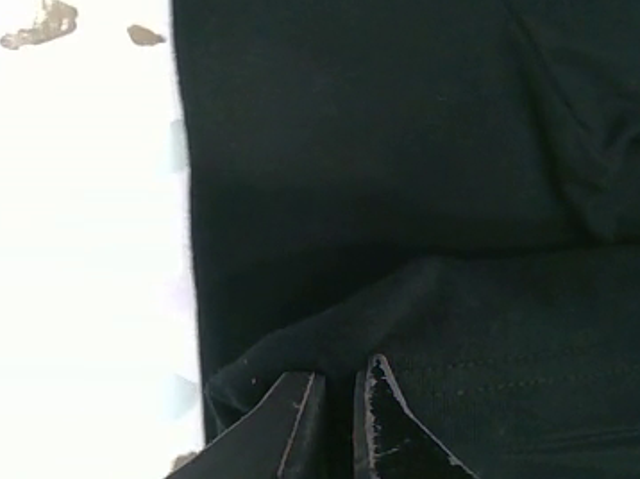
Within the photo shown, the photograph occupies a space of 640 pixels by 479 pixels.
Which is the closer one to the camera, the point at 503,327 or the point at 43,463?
the point at 503,327

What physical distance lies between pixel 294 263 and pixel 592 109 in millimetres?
93

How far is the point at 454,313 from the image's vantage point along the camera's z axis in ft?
0.580

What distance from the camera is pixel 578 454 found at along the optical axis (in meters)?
0.191

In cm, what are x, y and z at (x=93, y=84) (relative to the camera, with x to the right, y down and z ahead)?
(-5.5, -3.8, 17.7)

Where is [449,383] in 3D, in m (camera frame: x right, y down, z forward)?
(0.033, 0.036, 0.174)

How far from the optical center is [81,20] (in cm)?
17.3

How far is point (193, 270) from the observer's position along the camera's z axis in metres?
0.195

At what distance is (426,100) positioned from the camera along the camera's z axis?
0.185m

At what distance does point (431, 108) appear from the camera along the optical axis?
18.5 cm

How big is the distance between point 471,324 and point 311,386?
0.072 metres

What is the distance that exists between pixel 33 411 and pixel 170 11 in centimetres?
11.5

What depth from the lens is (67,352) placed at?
19.6cm

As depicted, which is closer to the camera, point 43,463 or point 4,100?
point 4,100

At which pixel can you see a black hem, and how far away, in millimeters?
(549, 351), 177 millimeters

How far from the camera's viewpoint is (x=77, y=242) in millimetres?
188

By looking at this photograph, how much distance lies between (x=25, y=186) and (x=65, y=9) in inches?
1.76
